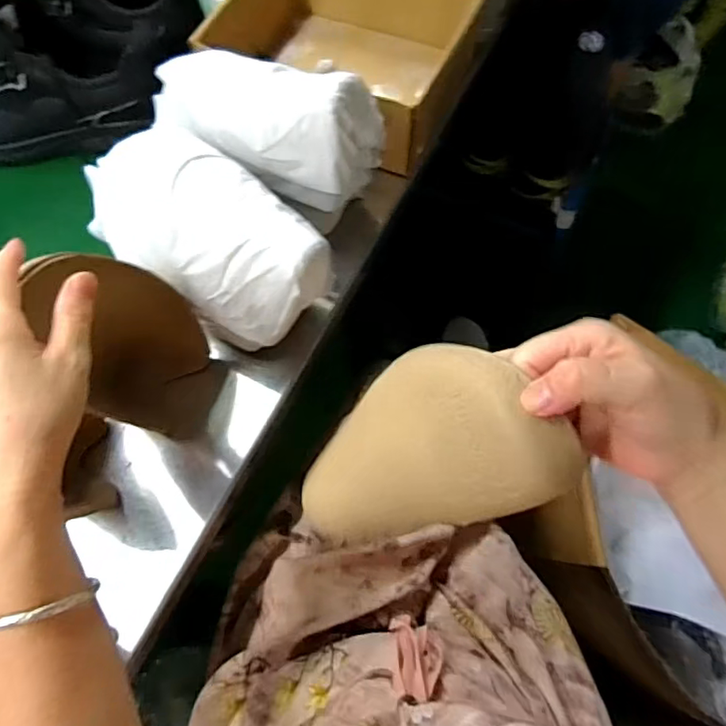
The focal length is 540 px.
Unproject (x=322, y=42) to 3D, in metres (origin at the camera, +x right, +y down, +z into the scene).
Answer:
(-0.054, -0.426, 0.677)

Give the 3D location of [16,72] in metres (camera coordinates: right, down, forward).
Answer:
(-0.374, -0.313, 0.535)

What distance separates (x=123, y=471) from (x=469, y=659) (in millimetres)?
336

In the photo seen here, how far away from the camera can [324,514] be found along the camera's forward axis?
37.7 cm

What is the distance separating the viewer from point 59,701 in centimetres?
28.9

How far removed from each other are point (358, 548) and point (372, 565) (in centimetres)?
2.9

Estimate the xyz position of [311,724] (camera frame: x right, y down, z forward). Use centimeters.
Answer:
(-4.1, 26.9, 43.3)

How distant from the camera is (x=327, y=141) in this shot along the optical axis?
1.356 ft

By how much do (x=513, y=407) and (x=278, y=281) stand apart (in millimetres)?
201

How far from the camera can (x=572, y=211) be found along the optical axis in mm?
910

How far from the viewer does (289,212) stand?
0.417m

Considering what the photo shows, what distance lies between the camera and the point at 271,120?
42.7 cm

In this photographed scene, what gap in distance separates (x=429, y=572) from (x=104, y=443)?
1.126 ft

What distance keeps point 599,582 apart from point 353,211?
56.1 cm

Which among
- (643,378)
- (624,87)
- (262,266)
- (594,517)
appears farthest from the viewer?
(624,87)

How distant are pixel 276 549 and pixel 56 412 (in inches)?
13.37

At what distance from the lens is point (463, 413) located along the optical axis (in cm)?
29.9

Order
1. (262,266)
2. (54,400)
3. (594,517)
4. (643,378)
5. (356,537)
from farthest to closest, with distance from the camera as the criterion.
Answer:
(594,517), (356,537), (262,266), (54,400), (643,378)

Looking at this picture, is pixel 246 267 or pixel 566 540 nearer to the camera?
pixel 246 267

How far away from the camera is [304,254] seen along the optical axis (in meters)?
0.388

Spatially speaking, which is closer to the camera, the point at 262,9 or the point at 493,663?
the point at 493,663

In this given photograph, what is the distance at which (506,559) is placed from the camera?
0.611m

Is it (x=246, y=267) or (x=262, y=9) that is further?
(x=262, y=9)
